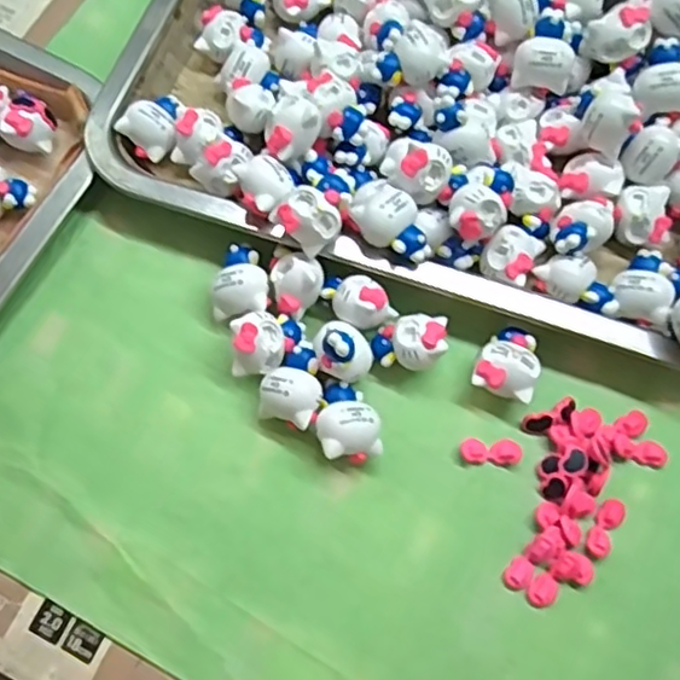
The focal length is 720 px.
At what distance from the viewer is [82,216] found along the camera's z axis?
0.32 meters

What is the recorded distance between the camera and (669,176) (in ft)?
1.07

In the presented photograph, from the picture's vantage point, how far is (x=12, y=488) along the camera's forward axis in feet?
0.92

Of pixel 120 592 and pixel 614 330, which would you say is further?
pixel 614 330

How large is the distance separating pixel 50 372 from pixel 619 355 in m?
0.25

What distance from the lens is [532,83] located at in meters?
0.33

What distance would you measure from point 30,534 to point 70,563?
0.80 inches

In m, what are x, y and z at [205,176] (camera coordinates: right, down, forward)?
(-0.060, -0.072, 0.310)

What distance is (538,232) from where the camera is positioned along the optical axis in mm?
317

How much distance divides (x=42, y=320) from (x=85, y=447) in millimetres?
62

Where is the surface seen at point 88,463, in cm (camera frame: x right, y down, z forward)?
(-10.2, 5.0, 28.6)

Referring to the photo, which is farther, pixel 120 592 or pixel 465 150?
pixel 465 150

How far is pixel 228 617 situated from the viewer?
264mm

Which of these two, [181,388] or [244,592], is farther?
[181,388]

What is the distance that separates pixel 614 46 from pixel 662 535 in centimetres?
20.9

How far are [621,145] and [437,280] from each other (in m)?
0.10

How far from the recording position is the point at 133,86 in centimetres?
32.7

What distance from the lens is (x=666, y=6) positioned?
12.59 inches

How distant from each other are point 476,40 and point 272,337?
17.4 centimetres

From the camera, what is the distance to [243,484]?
0.930ft

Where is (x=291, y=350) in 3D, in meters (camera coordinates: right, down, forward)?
(-0.020, 0.004, 0.293)
